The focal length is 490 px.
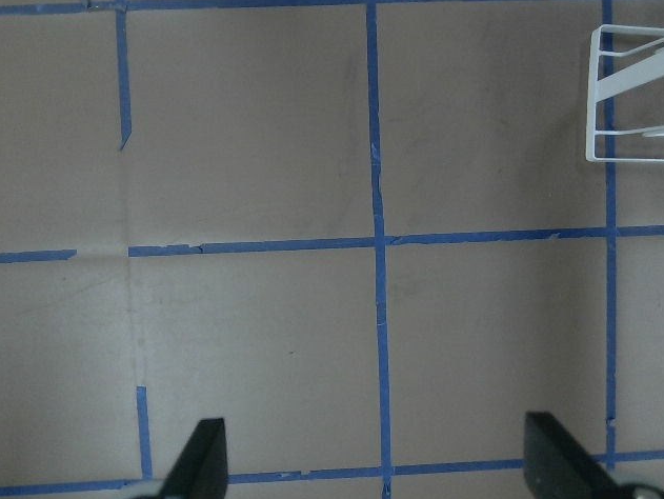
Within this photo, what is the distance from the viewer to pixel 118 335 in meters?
0.493

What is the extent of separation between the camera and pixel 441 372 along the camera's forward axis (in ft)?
1.658

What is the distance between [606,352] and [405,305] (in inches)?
8.62

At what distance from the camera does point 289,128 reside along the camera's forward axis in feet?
1.577

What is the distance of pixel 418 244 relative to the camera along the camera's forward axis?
0.494 m

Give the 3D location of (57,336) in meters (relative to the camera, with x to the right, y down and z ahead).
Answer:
(-0.276, 0.087, 0.491)

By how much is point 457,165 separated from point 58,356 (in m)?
0.445

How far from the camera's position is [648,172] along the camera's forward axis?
1.625 ft

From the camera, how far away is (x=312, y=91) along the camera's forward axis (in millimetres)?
478

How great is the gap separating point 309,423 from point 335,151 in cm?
28.0

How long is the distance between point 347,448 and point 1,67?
509 mm

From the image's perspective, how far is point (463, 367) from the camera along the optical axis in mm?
506

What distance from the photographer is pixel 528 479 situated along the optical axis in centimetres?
14.2

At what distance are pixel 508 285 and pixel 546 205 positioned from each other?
0.090 metres

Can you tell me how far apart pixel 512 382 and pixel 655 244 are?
8.05 inches

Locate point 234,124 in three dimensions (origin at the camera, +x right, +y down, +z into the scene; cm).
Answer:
(-9.6, -12.2, 47.9)

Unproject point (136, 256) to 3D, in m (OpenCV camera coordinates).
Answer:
(-0.195, 0.007, 0.487)

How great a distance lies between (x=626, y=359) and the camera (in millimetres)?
511
